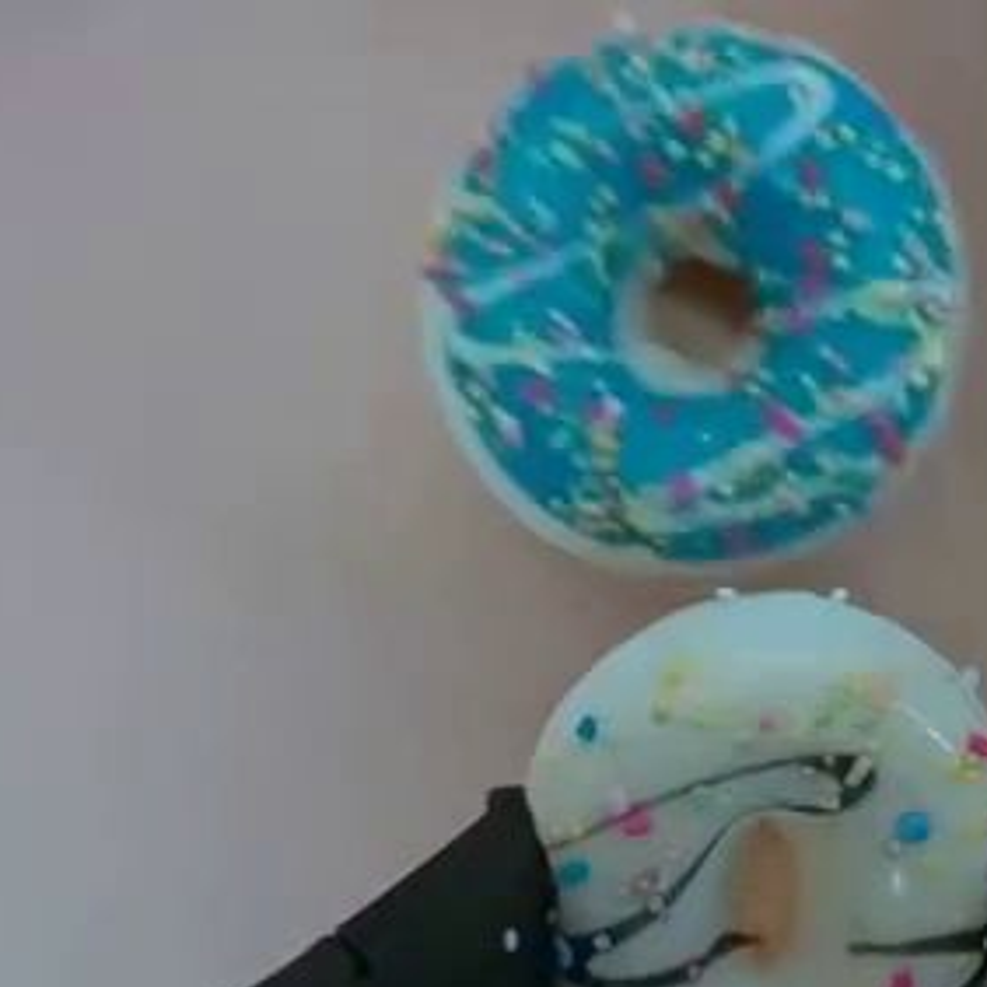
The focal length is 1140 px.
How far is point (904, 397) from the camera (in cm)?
10.1
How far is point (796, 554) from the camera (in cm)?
10.5
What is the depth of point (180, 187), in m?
0.114
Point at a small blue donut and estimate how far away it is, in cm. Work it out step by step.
Location: (691, 145)
Opposite edges: (425, 297), (960, 297)
Size in pixels = 960 - 425 = 535 px
Physical size ≈ 4.7 cm
Depth = focal length · physical size / size in pixels = 1140 · 4.7 / 535 = 10.0 cm
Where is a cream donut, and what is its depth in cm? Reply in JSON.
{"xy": [768, 789], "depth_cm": 9.1}
